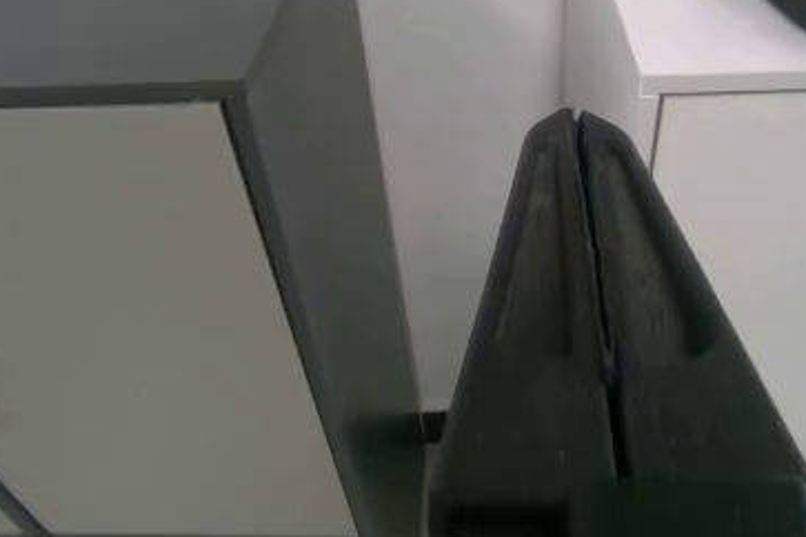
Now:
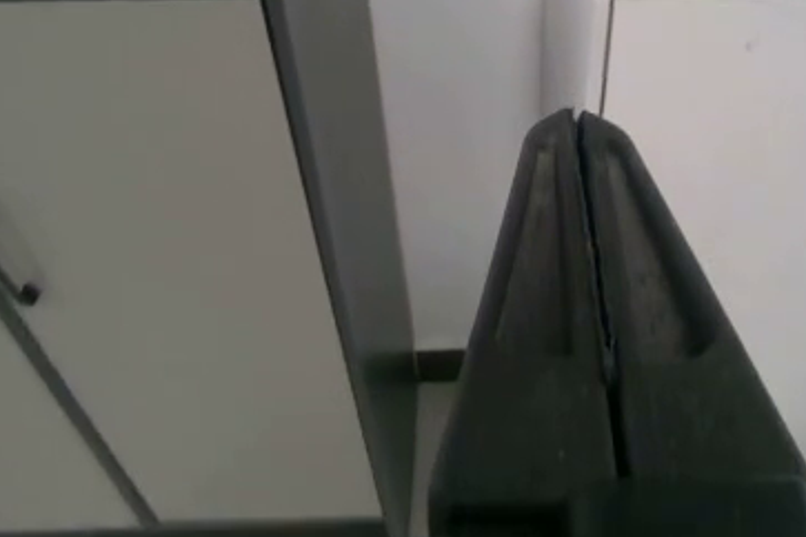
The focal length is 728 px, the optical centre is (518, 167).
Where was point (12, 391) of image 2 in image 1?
out of view
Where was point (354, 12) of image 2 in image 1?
[348, 75]
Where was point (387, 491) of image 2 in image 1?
out of view
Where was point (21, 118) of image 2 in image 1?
out of view
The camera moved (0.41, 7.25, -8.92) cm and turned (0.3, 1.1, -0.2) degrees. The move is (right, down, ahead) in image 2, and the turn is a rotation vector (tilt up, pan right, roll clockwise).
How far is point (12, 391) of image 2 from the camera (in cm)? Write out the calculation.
Same point in image 1: out of view, so can't triangulate
Depth: about 63.9 cm
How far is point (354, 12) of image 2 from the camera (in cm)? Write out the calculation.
Same point in image 1: (348, 75)
Lens distortion: small
With the camera's turn undone = (348, 75) rotated by (-0.3, -1.1, 0.2) degrees = (334, 78)
Disparity in y = 78 - 12 = 66 px
Pixels from centre = 78 - 167 = -89 px
Depth = (focal length * move down - pixels from centre * move ahead) / disparity = (728 * 7.25 - (-89) * (-8.92)) / 66 = (5278 - 793.88) / 66 = 4484.12 / 66 = 67.9 cm
